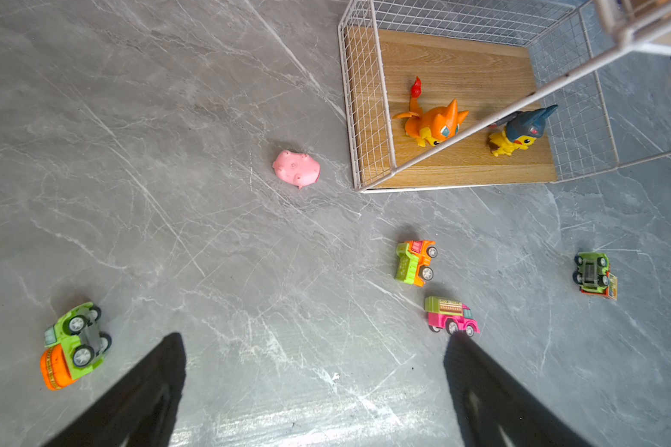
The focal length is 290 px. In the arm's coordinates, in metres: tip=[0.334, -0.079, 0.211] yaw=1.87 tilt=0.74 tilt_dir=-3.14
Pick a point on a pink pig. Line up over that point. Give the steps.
Pink pig: at (295, 167)
Going straight down, the gripper lands at: (260, 291)
Offset right in the picture ≈ 0.027 m
Offset up in the picture ≈ 0.111 m
Picture right, in the arm's axes = (cos(yaw), sin(yaw)) = (cos(1.87), sin(1.87)) = (-0.295, 0.956)
Picture up, in the arm's axes = (-sin(yaw), cos(yaw)) = (-0.956, -0.295)
Move = offset right * picture right + offset up * picture up = 0.027 * (-0.295, 0.956) + 0.111 * (-0.956, -0.295) = (-0.114, -0.007) m
New position = tip + move = (0.334, -0.079) + (-0.114, -0.007) = (0.220, -0.086) m
Length of the move = sqrt((-0.114)^2 + (-0.007)^2) = 0.114 m
Lined up to begin with (within 0.02 m)? 0.114 >= 0.02, so no
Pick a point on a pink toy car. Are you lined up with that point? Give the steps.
Pink toy car: at (449, 313)
Going straight down, the gripper lands at: (260, 291)
Offset right in the picture ≈ 0.193 m
Offset up in the picture ≈ -0.024 m
Picture right, in the arm's axes = (cos(yaw), sin(yaw)) = (cos(1.87), sin(1.87)) = (-0.295, 0.956)
Picture up, in the arm's axes = (-sin(yaw), cos(yaw)) = (-0.956, -0.295)
Move = offset right * picture right + offset up * picture up = 0.193 * (-0.295, 0.956) + (-0.024) * (-0.956, -0.295) = (-0.034, 0.192) m
New position = tip + move = (0.334, -0.079) + (-0.034, 0.192) = (0.300, 0.113) m
Length of the move = sqrt((-0.034)^2 + 0.192^2) = 0.195 m
Lined up (within 0.02 m)? 0.195 >= 0.02, so no
